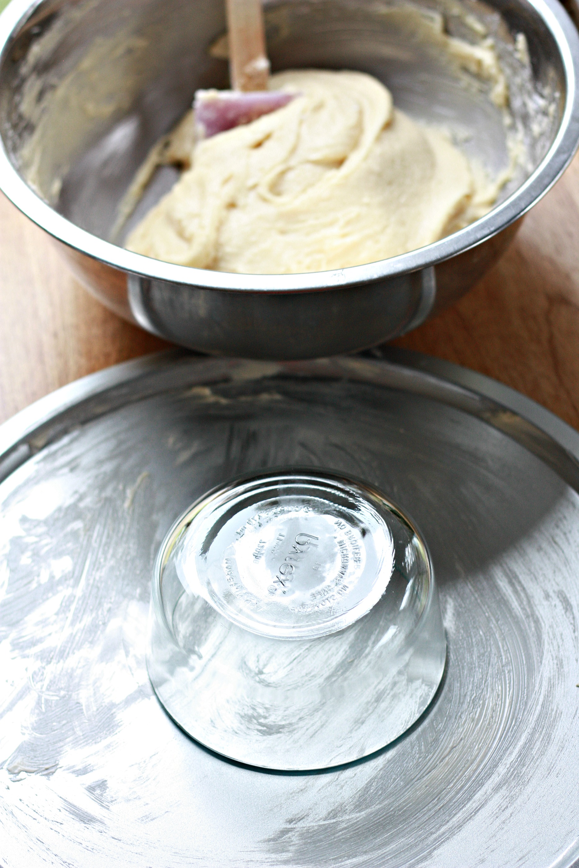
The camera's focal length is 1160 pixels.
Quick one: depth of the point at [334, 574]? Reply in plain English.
0.411 meters from the camera.
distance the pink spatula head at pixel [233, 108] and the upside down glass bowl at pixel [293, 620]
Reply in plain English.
0.281 meters
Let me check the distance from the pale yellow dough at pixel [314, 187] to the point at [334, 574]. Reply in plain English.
Just about 0.211 meters.
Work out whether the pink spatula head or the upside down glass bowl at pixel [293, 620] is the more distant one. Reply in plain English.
the pink spatula head
